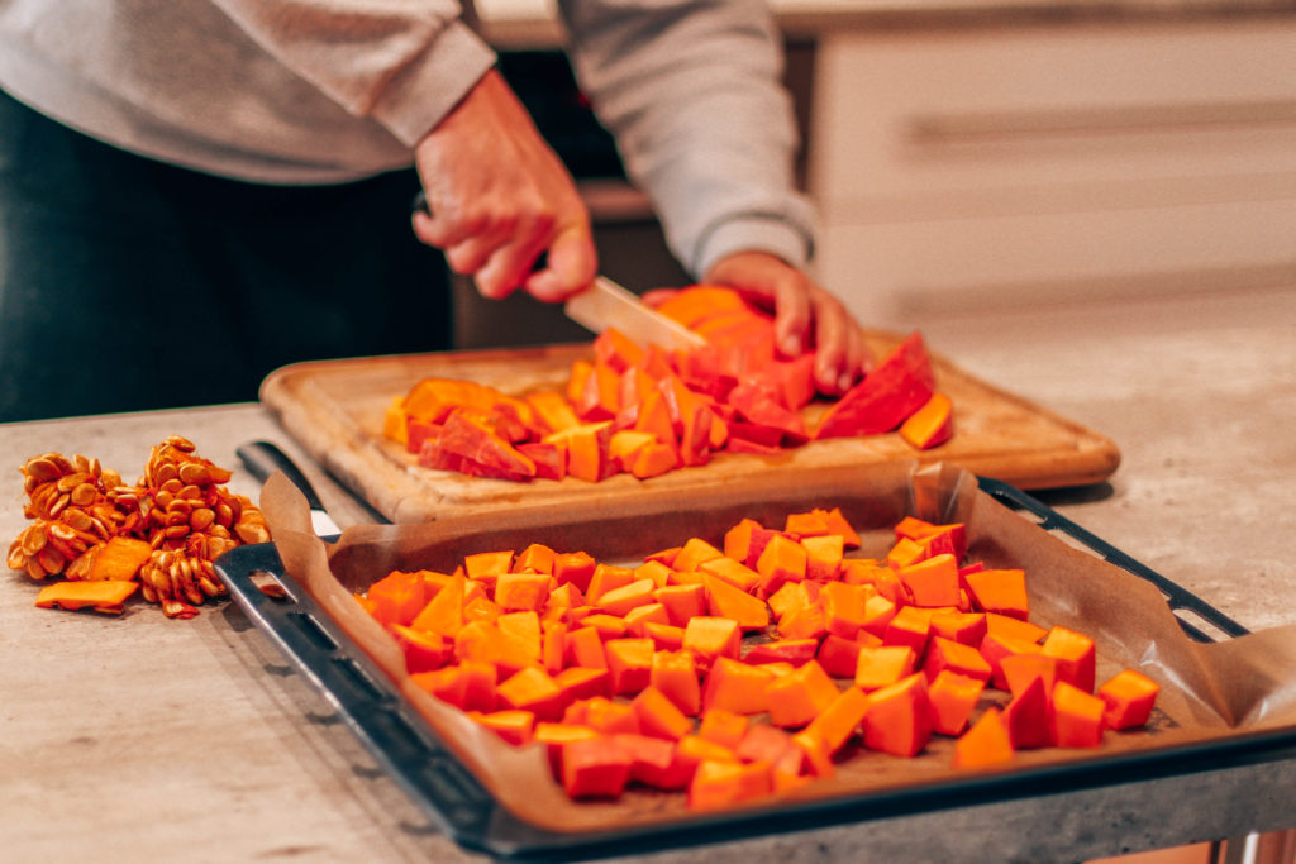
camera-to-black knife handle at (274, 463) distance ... 102.2cm
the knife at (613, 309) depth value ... 117.9cm
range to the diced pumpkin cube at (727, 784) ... 74.4cm
